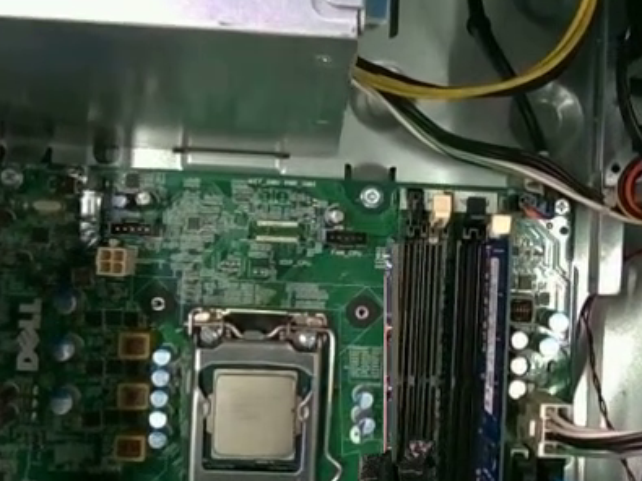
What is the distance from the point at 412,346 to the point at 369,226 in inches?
1.86

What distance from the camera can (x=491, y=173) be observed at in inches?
9.77

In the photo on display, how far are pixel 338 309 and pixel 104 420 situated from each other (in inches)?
3.73

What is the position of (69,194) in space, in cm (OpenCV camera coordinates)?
(-9.2, -1.7, 24.1)

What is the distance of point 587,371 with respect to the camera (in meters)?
0.252

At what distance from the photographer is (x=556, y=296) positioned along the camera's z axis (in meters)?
0.241

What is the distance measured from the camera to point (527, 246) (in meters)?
0.242

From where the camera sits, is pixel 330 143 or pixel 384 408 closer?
pixel 330 143

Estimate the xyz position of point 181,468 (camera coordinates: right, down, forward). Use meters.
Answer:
(-0.051, 0.084, 0.241)

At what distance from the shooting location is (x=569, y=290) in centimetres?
24.4

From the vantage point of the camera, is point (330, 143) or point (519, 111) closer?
point (330, 143)

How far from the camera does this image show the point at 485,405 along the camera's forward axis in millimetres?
229

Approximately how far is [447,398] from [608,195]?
95 millimetres

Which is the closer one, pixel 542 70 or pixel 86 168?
pixel 542 70

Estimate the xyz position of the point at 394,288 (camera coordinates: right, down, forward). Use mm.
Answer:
(28, 18, 241)

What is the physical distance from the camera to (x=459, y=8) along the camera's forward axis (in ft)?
0.829

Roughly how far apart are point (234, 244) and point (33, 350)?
0.273 feet

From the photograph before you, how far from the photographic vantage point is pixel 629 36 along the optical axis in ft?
0.712

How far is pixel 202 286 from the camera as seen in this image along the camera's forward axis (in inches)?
9.52

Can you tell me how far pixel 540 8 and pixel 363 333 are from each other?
5.82 inches

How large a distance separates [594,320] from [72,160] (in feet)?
0.705
